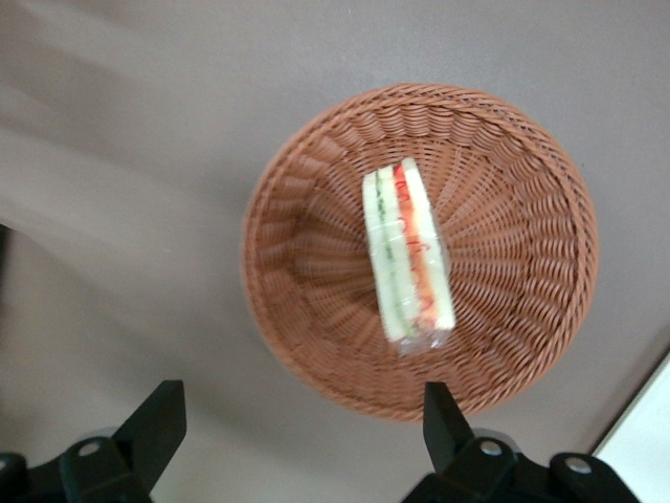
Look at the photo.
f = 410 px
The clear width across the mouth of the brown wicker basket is 27.3 cm.
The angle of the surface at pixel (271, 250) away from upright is 31 deg.
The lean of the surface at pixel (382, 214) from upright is 41 deg.
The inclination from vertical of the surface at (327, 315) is 89 deg.
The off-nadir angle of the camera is 15 deg.
